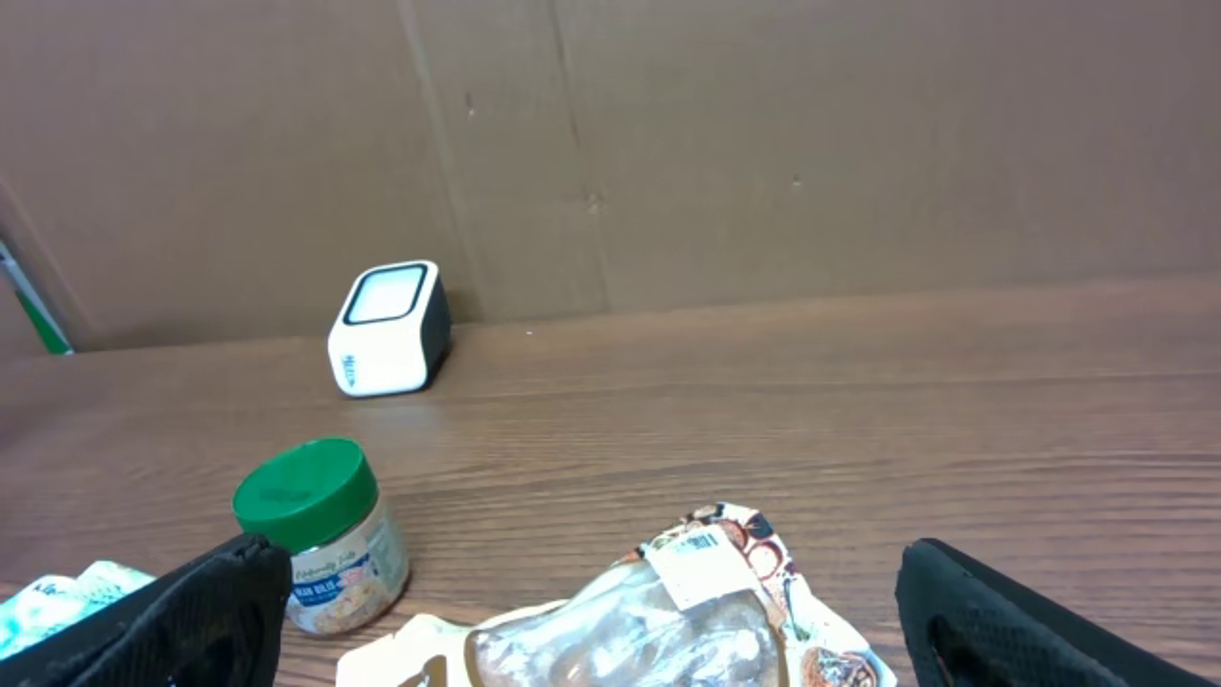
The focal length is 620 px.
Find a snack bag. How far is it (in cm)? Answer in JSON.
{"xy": [701, 613], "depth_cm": 26.2}
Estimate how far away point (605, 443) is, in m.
0.443
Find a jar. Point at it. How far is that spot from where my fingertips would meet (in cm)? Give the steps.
Where the fingertips would meet: pixel (603, 568), depth ≈ 9.5 cm
Jar: pixel (308, 499), depth ≈ 29.9 cm
Ahead = object depth - fingertip depth = 29.9 - 9.5 = 20.4 cm
Right of the fingertips ≈ -14.4 cm
Down from the fingertips ≈ 4.2 cm
Total distance = √(ahead² + right² + down²) = √(20.4² + (-14.4)² + 4.2²) = 25.3 cm
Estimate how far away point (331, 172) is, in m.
0.662
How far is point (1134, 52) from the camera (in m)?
0.465
